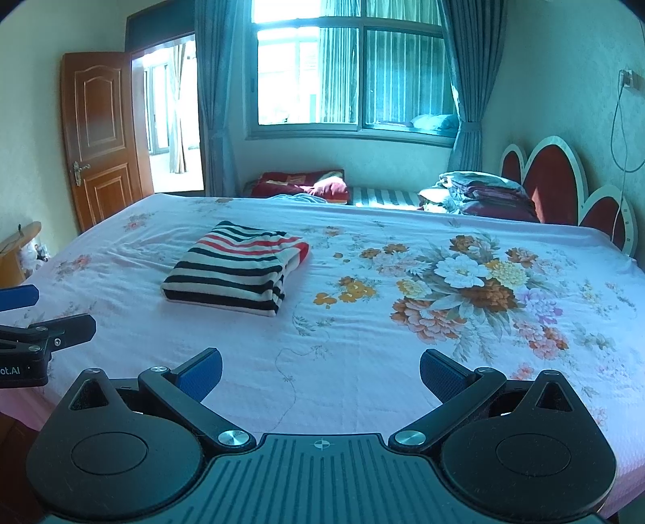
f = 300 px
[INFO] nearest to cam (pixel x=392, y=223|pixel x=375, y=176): pixel x=392, y=223
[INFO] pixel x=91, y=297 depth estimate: 50 cm
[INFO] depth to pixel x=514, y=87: 161 cm
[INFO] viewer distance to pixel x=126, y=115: 203 cm
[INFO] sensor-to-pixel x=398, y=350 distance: 42 cm
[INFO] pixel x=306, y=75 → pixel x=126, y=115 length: 168 cm
